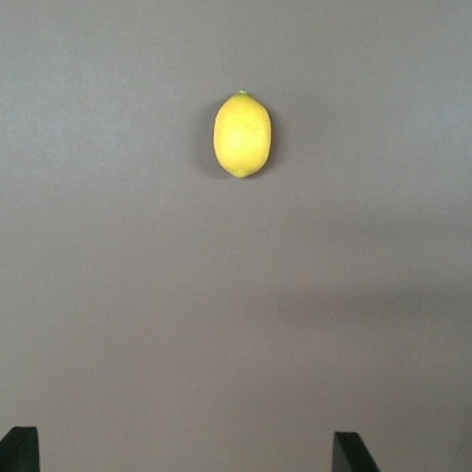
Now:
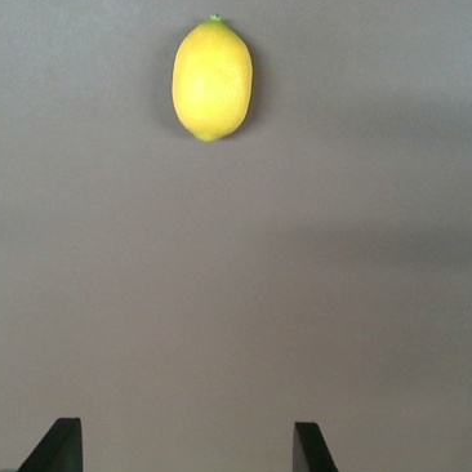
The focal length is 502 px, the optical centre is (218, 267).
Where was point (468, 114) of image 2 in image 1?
[428, 151]
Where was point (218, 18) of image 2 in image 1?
[245, 92]
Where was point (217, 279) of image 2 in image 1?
[248, 289]
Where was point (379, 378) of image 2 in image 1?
[385, 368]
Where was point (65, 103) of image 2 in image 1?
[130, 157]
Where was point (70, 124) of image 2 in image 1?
[133, 172]
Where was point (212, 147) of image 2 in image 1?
[243, 184]
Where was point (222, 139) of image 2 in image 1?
[251, 176]
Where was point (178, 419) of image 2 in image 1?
[218, 417]
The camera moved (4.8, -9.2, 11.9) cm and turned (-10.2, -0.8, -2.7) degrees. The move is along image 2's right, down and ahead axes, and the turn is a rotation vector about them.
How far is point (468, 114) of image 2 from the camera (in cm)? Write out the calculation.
Same point in image 1: (428, 151)
Lens distortion: small
Without the rotation = (428, 151) rotated by (10.2, 0.8, 2.7) degrees = (457, 62)
Shift in y = 62 - 114 = -52 px
Pixels from centre = 62 - 267 = -205 px
Depth = (focal length · move down - pixels from centre · move ahead) / shift = (502 · (-9.2) - (-205) · 11.9) / (-52) = (-4618.4 - (-2439.5)) / (-52) = -2178.9 / (-52) = 41.9 cm
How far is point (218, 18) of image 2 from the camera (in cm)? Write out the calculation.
Same point in image 1: (245, 92)
Lens distortion: small
Without the rotation = (245, 92) rotated by (10.2, 0.8, 2.7) degrees = (266, -14)
Shift in x = 266 - 218 = 48 px
Pixels from centre = 266 - 218 = 48 px
Depth = (focal length · move right - pixels from centre · move ahead) / shift = (502 · 4.8 - 48 · 11.9) / 48 = (2409.6 - 571.2) / 48 = 1838.4 / 48 = 38.3 cm
